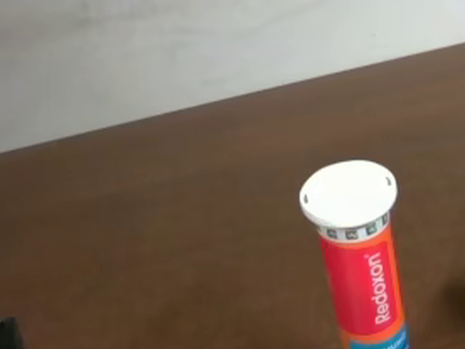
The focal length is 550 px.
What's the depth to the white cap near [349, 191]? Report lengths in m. Approximately 0.183 metres
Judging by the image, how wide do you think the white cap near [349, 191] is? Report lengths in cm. Approximately 3.2 centimetres
